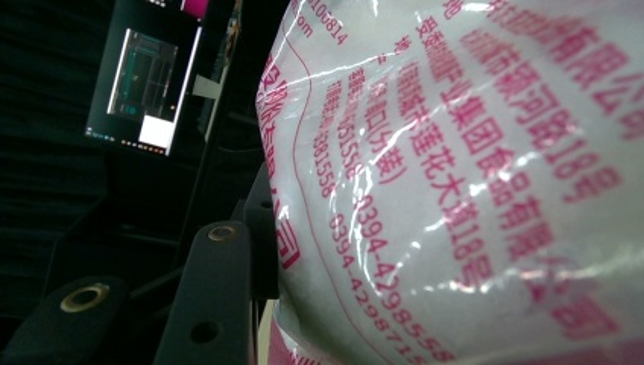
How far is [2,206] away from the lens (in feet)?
5.704

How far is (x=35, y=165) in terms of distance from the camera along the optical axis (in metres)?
1.739

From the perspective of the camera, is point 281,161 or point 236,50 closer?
point 281,161

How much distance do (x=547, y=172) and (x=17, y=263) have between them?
8.228 ft

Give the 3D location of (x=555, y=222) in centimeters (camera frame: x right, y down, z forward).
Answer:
(3.2, 0.5, 4.5)

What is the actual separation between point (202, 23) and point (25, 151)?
3.802 ft

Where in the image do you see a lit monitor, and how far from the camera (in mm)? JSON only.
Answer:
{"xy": [148, 75], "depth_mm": 1558}

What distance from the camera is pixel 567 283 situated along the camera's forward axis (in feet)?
0.142

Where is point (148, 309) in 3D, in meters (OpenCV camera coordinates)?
(-0.038, 0.028, 0.072)

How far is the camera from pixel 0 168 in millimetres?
1702

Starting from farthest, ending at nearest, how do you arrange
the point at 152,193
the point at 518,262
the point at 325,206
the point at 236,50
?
the point at 152,193
the point at 236,50
the point at 325,206
the point at 518,262

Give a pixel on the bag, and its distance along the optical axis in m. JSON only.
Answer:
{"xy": [471, 183], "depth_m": 0.052}

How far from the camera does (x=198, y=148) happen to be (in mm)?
1699

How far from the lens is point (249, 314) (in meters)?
0.062

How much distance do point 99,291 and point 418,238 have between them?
0.064 metres

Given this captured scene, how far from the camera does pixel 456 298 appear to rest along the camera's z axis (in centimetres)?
5.3

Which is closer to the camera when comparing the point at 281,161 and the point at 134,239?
the point at 281,161

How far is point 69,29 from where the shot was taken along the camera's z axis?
1645mm
